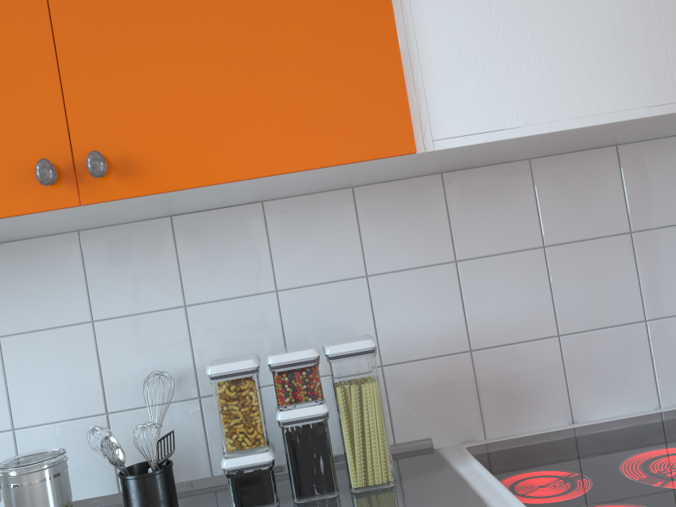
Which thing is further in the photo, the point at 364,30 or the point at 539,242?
the point at 539,242

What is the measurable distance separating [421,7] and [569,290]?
0.68m

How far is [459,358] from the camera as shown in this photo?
1456 mm

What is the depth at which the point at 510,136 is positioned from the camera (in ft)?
3.67

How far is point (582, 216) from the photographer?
4.88 feet

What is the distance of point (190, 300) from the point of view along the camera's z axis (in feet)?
4.63

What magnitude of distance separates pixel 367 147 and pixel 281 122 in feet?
0.45

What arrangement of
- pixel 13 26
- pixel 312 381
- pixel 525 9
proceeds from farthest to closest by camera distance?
pixel 312 381, pixel 525 9, pixel 13 26

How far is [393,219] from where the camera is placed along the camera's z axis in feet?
4.76

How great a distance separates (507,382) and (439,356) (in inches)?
6.0

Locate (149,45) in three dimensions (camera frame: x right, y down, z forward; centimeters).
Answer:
(-29, -32, 106)

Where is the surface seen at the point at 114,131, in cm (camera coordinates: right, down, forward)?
(-34, -18, 105)

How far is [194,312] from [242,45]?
569 mm

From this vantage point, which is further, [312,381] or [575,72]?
[312,381]

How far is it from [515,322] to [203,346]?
641 millimetres

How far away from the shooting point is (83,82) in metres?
1.05

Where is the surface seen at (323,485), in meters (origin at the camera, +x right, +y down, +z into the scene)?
(-0.03, 0.40, 1.22)

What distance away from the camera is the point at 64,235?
139 cm

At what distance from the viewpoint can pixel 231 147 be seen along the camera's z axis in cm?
107

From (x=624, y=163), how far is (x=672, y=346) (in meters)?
0.39

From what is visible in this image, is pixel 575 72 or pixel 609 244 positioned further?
pixel 609 244

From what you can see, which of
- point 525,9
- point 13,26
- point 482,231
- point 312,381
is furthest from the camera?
point 482,231

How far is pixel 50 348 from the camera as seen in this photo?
1384 mm
